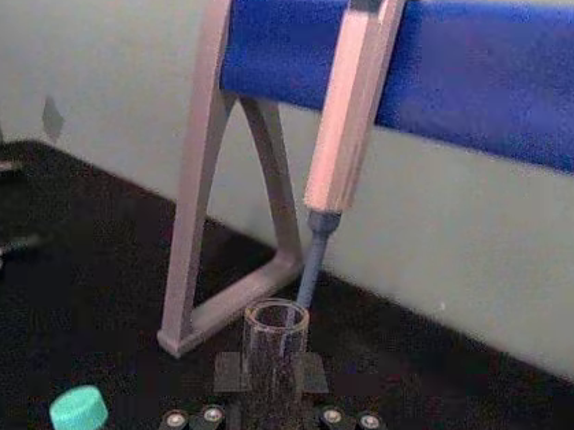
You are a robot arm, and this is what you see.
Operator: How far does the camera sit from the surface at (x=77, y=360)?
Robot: 413 millimetres.
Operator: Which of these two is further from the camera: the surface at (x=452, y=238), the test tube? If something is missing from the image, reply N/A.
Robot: The surface at (x=452, y=238).
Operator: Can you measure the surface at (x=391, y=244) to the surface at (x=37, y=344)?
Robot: 308 millimetres.
